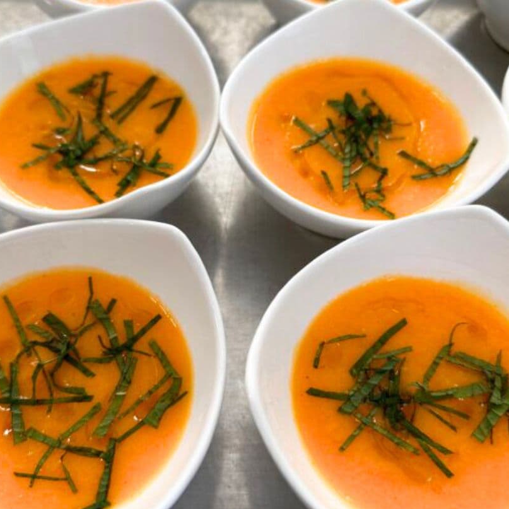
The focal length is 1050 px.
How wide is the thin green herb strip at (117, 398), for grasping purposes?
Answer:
0.4 cm
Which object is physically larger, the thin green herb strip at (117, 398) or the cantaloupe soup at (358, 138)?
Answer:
The cantaloupe soup is larger.
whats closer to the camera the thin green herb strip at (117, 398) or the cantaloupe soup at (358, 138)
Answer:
The thin green herb strip, it seems.
